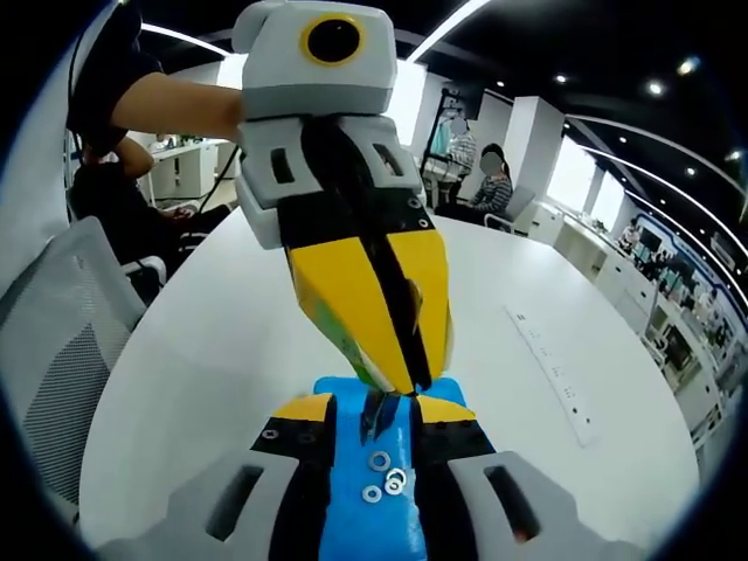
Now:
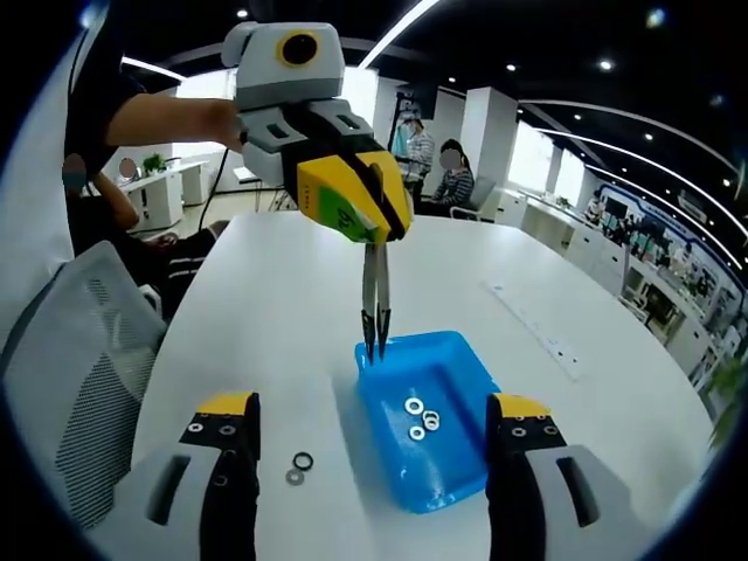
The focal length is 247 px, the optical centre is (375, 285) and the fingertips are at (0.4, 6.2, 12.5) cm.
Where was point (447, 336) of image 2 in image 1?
[442, 383]
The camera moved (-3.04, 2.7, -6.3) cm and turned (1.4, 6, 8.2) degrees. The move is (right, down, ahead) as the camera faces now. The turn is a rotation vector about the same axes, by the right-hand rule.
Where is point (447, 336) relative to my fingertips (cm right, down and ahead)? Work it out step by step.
In image 1: (442, 383)
Lens distortion: too large to triangulate
Estimated depth ≈ 26.5 cm
Right of the camera ≈ 8.0 cm
Down from the camera ≈ 5.6 cm
From the fingertips = (right, down, depth) − fingertips = (8.0, 5.6, 26.5) − (0.4, 6.2, 12.5) = (7.6, -0.6, 14.0) cm
Between the fingers? no
